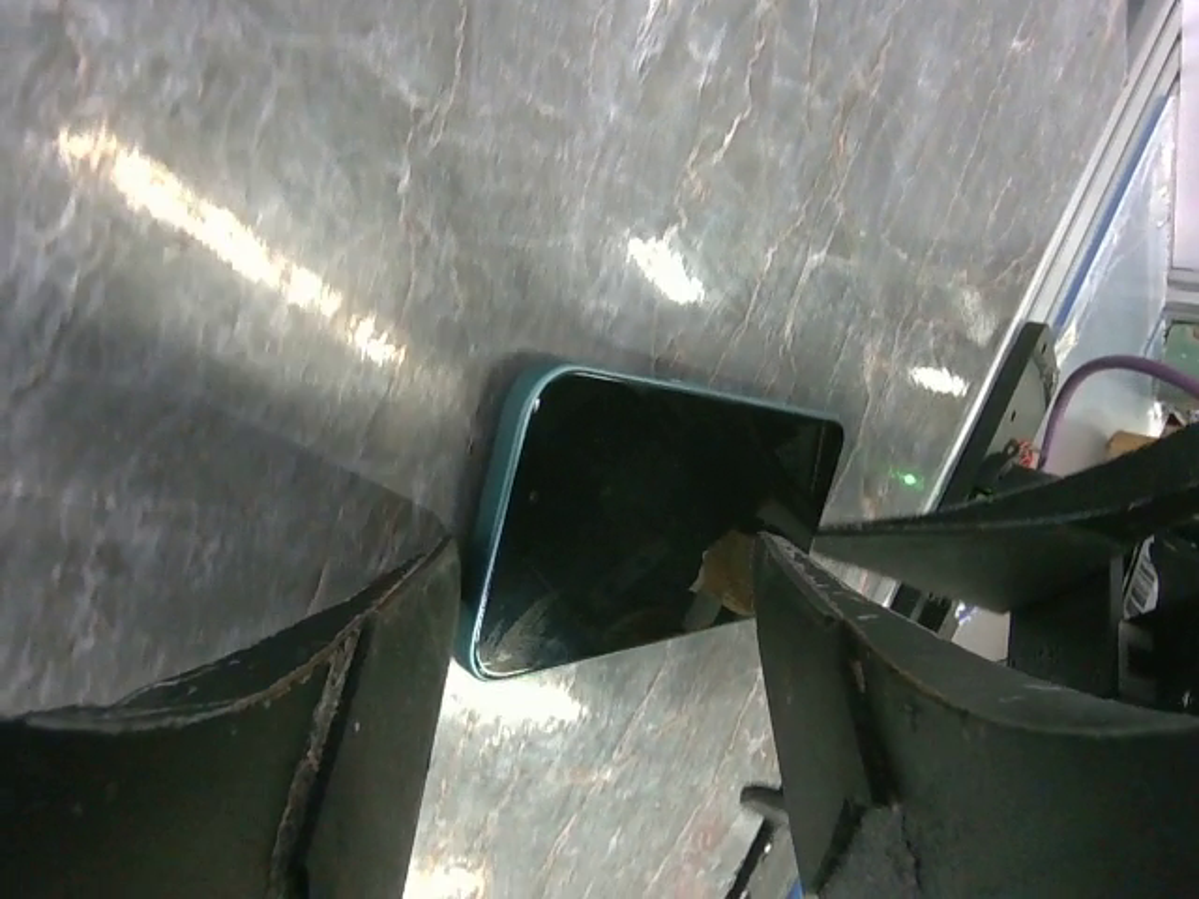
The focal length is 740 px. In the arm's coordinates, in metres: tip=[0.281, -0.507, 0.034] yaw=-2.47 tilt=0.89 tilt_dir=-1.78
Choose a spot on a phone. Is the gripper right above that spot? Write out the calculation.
Phone: pixel (622, 478)
Where the gripper would land: (556, 521)
Gap right in the image ~ 0.019 m
Gap up in the image ~ 0.005 m
Image right, in the arm's axes = (cos(yaw), sin(yaw)) = (cos(-2.47), sin(-2.47)) = (-0.783, -0.622)
Image up, in the arm's axes = (-sin(yaw), cos(yaw)) = (0.622, -0.783)
Move = gap right * image right + gap up * image up = 0.019 * (-0.783, -0.622) + 0.005 * (0.622, -0.783) = (-0.012, -0.016) m
Goal = tip + move = (0.281, -0.507) + (-0.012, -0.016) = (0.269, -0.523) m
Distance to move = sqrt((-0.012)**2 + (-0.016)**2) = 0.02000 m
Lined up (within 0.02 m)? 0.02000 >= 0.02, so no
